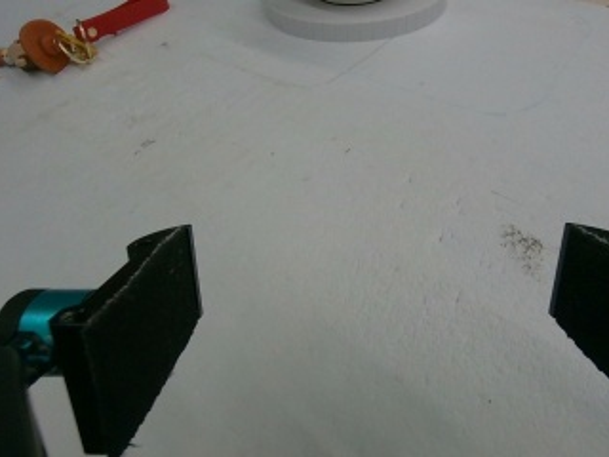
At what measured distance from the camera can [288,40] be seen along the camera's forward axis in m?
0.35

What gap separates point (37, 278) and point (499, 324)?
0.670 ft

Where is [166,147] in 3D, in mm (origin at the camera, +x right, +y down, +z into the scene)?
(-83, -49, 257)

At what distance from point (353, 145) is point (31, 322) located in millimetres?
197

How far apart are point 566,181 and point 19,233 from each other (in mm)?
284

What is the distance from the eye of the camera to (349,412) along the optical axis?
143mm

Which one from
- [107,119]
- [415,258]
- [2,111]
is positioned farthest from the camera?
[2,111]

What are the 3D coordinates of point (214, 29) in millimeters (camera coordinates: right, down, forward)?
(-80, -177, 373)

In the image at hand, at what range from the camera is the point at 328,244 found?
19.1 cm

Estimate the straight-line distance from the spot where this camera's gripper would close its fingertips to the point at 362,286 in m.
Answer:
0.07

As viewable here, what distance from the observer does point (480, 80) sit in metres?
0.28

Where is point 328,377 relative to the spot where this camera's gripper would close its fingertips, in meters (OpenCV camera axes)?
(-0.007, 0.049, 0.040)

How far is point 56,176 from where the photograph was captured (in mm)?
250

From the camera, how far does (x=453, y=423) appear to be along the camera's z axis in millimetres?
137

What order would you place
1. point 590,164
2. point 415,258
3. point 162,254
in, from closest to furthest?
point 162,254, point 415,258, point 590,164

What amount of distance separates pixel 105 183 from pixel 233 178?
0.07 metres

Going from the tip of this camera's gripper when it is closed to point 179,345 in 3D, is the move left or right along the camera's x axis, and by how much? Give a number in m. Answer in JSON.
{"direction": "left", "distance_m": 0.042}

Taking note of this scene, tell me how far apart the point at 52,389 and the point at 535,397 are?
0.18m

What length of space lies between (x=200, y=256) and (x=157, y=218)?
38 millimetres

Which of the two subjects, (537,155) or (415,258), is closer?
(415,258)

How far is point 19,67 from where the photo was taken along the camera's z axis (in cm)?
35.6

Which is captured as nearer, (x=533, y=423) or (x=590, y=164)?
(x=533, y=423)

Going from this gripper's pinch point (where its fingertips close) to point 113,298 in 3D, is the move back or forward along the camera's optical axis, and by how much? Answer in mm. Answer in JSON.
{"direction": "back", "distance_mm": 43}

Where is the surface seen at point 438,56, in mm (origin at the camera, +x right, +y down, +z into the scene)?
(102, -130, 306)

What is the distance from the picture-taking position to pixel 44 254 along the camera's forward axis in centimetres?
20.8

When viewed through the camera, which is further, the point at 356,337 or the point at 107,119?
the point at 107,119

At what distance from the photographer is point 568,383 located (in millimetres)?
140
